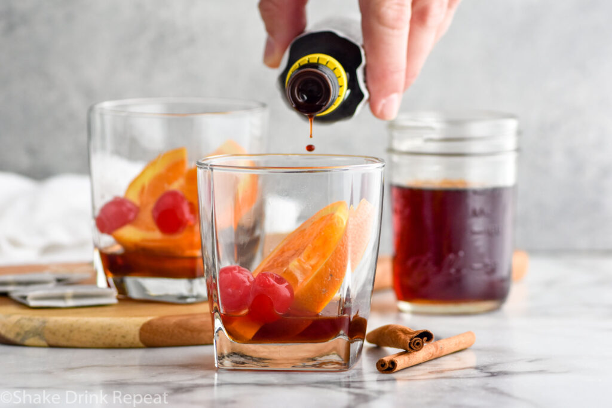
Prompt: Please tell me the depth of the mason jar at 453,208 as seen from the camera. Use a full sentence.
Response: Measured from the camera, the mason jar at 453,208 is 63 cm away.

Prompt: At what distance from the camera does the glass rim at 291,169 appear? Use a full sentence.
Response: Looking through the camera, the glass rim at 291,169 is about 51 cm away.

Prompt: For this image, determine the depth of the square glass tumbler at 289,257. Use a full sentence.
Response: Relative to the camera, the square glass tumbler at 289,257 sits at a depth of 52 cm.

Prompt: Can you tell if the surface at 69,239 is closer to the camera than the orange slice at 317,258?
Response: No.

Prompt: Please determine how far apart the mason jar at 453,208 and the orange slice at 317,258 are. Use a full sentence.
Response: The mason jar at 453,208 and the orange slice at 317,258 are 14 cm apart.

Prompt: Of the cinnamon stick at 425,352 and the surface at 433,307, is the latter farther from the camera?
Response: Yes.

